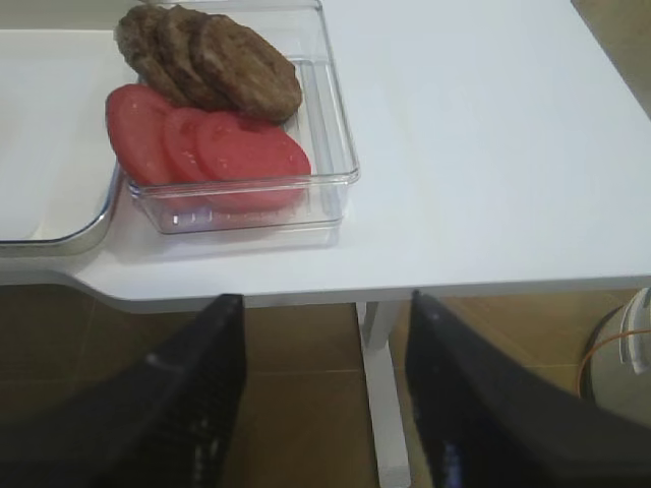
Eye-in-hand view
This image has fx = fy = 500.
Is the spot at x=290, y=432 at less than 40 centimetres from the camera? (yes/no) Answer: No.
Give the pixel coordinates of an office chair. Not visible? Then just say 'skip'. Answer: skip
